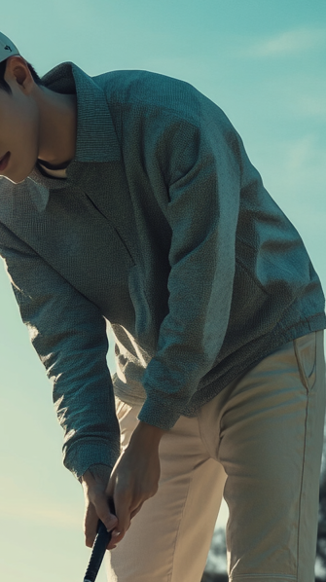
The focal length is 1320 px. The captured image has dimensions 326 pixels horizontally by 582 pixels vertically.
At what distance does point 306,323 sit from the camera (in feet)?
9.90

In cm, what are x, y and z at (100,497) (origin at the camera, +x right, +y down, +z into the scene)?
(-13, 45, 282)

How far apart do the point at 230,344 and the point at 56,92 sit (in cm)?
68

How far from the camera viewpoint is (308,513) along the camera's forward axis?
2.89 m

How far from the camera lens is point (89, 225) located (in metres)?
3.04

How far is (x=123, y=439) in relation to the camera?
10.6 feet

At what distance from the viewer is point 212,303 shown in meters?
2.71

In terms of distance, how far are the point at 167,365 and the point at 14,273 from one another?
666 millimetres

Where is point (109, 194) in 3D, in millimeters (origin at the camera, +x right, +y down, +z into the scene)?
(-120, -214, 2976)

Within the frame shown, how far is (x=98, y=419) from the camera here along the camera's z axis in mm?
3023

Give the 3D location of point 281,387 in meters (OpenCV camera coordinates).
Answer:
(0.26, 0.21, 2.92)

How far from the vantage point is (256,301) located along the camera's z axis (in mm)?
2963

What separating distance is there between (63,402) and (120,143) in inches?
24.5

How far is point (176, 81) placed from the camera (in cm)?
298

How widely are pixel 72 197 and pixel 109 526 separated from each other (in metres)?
0.76

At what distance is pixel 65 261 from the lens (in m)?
3.11

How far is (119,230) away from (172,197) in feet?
0.84

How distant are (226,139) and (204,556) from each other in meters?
0.98
